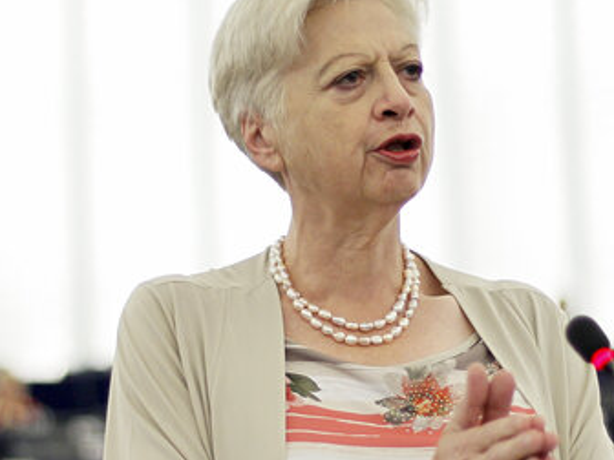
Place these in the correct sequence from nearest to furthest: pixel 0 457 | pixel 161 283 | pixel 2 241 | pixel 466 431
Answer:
pixel 466 431
pixel 161 283
pixel 0 457
pixel 2 241

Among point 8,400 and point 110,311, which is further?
point 110,311

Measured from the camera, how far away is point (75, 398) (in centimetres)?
1414

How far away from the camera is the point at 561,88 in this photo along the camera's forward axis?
18892 mm

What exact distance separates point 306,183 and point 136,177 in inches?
646

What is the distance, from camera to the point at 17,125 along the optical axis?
18.1 metres

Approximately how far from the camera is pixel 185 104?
59.9ft

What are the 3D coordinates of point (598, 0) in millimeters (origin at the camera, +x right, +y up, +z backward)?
(3246, 2553, -19050)

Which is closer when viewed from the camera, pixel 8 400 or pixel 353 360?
pixel 353 360

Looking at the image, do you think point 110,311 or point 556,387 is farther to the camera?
point 110,311

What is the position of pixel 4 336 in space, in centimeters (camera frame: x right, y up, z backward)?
(-315, -111, -1783)

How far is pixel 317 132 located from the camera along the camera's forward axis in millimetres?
1819

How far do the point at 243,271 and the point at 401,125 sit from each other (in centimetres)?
26

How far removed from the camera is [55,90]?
1820 cm

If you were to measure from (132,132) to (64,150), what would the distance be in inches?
28.9

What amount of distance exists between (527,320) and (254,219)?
16.2 meters

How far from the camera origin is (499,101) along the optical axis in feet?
61.5

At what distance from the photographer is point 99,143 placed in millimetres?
18101

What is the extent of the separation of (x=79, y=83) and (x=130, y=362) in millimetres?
16626

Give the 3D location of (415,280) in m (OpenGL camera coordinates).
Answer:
(0.12, -0.06, -1.92)

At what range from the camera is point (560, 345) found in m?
1.92

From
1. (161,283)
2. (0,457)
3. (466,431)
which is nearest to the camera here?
(466,431)

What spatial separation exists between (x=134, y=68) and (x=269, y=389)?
1680 centimetres
